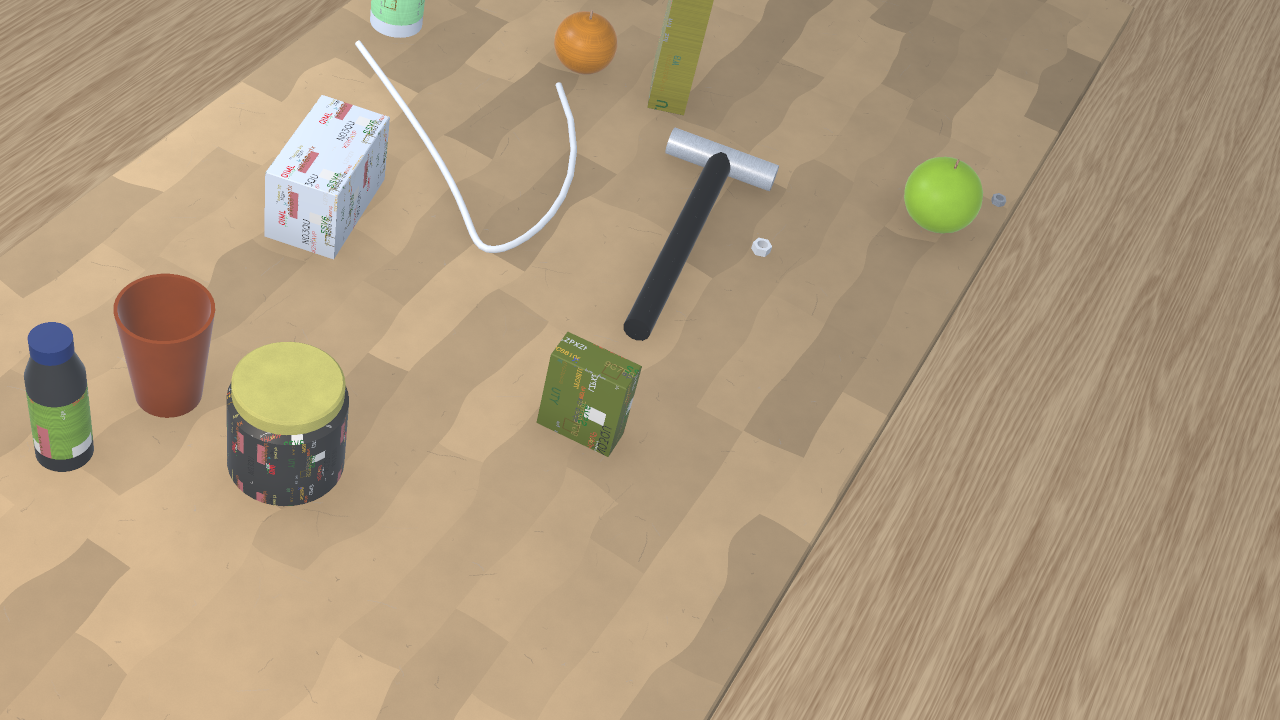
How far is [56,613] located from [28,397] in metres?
0.156

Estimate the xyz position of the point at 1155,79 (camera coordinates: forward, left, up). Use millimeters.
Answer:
(2949, -965, 525)

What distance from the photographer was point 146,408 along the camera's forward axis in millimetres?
1227

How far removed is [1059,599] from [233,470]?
4.088 feet

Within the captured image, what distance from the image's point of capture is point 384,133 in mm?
1410

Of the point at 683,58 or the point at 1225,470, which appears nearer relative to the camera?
the point at 683,58

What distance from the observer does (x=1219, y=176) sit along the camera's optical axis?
2.775 meters

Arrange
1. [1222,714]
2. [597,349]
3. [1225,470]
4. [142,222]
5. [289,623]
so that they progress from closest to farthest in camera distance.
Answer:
[289,623]
[597,349]
[142,222]
[1222,714]
[1225,470]

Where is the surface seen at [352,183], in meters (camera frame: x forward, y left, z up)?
(1.360, 0.248, 0.152)

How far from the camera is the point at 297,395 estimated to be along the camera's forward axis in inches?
45.02

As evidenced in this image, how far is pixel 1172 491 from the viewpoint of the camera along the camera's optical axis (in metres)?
2.233

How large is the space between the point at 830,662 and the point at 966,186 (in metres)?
0.684

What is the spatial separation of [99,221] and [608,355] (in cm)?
47.1

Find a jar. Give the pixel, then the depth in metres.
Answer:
(286, 423), 1.126 metres

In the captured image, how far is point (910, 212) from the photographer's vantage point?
5.056ft

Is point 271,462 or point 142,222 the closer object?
point 271,462

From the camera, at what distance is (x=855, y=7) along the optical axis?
180.9 cm

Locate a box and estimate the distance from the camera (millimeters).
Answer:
(588, 393), 1248 millimeters

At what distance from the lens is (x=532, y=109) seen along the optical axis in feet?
5.166
